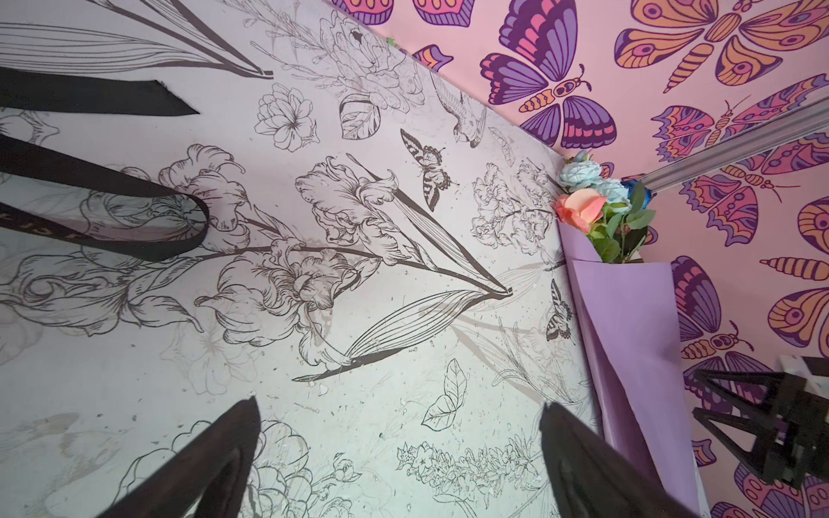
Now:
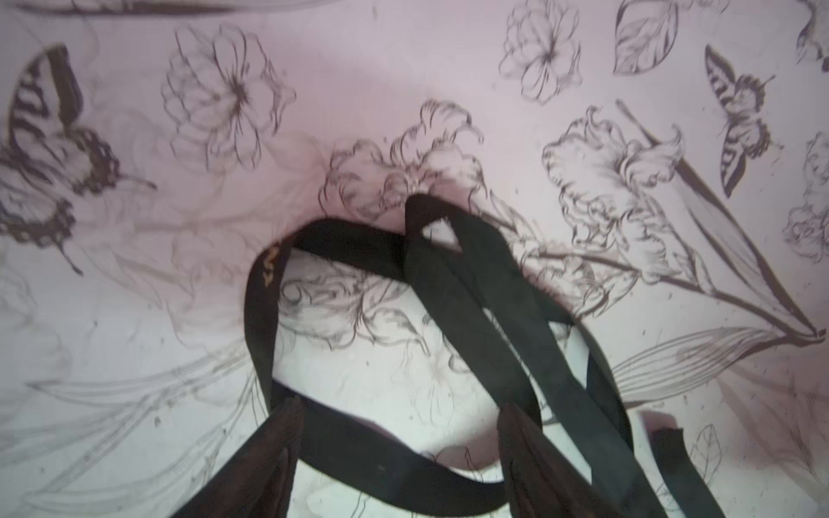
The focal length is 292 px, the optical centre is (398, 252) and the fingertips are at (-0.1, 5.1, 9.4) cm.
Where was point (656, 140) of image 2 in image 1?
[377, 177]
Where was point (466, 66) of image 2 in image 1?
[226, 125]
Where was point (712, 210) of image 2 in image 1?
[423, 218]
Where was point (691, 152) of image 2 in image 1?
[403, 185]
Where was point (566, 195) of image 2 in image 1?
[317, 208]
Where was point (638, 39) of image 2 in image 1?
[356, 121]
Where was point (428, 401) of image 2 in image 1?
[202, 372]
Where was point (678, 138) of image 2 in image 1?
[393, 177]
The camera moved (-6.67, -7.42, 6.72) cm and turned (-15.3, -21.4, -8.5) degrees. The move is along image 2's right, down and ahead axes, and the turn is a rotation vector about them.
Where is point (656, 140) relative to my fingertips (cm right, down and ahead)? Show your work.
Same point in image 1: (377, 177)
Lens distortion: small
Corrected for the turn = (377, 177) rotated by (15.3, 21.4, 8.5) degrees = (514, 84)
Disparity in x = 514 − 656 = -142 px
Pixels from centre = 514 − 398 = 116 px
Depth = (focal length × move right − pixels from centre × move ahead) / disparity = (292 × (-6.67) − 116 × 6.72) / (-142) = (-1947.64 − 779.52) / (-142) = -2727.16 / (-142) = 19.2 cm
Right of the camera ≈ 17.1 cm
Down from the camera ≈ -6.9 cm
Offset = (right, down, depth) − fingertips = (17.1, -6.9, 19.2) − (-0.1, 5.1, 9.4) = (17.2, -12.0, 9.8) cm
Between the fingers? no
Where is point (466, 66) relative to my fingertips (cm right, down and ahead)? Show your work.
Same point in image 1: (226, 125)
Lens distortion: small
Corrected for the turn = (226, 125) rotated by (15.3, 21.4, 8.5) degrees = (361, 25)
Disparity in x = 361 − 466 = -105 px
Pixels from centre = 361 − 398 = -37 px
Depth = (focal length × move right − pixels from centre × move ahead) / disparity = (292 × (-6.67) − (-37) × 6.72) / (-105) = (-1947.64 − (-248.64)) / (-105) = -1699 / (-105) = 16.2 cm
Right of the camera ≈ 3.8 cm
Down from the camera ≈ -9.7 cm
Offset = (right, down, depth) − fingertips = (3.8, -9.7, 16.2) − (-0.1, 5.1, 9.4) = (3.9, -14.8, 6.8) cm
Between the fingers? no
